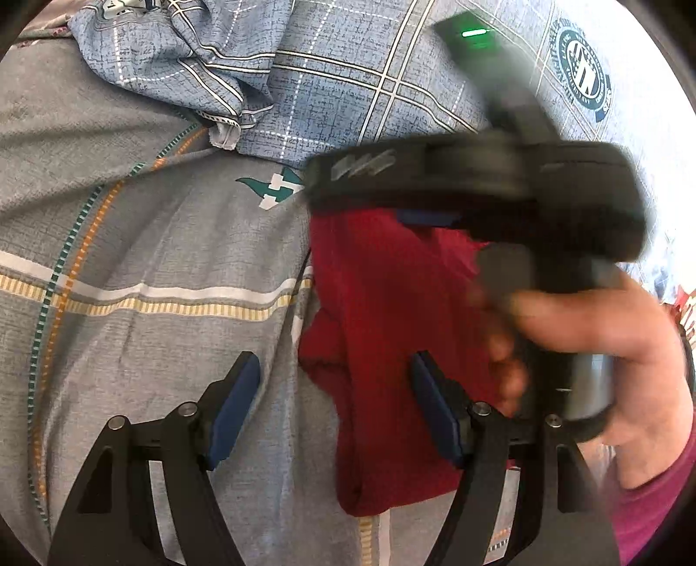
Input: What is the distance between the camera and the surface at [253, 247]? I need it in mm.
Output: 150
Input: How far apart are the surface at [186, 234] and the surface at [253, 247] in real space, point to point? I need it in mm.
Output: 49
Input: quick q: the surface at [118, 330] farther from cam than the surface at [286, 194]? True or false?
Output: False
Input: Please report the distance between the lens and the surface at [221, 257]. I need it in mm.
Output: 140
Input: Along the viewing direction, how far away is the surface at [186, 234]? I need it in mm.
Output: 152
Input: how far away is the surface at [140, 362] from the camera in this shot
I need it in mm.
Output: 100
